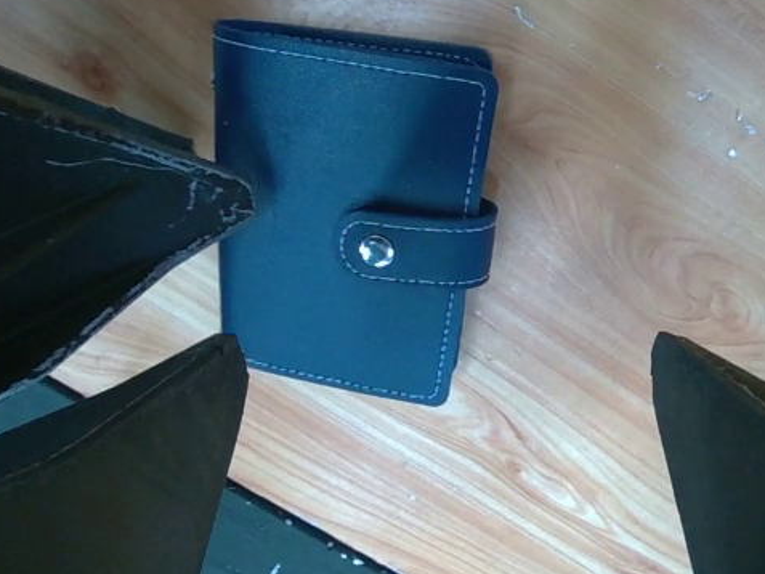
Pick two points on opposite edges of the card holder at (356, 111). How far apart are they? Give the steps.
Actual span ≈ 10.5 cm
Edge pixels: (356, 34), (356, 390)
Span in pixels = 390 - 34 = 356 px
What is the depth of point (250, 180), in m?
0.193
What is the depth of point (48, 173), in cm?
14.0
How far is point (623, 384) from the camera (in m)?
0.225
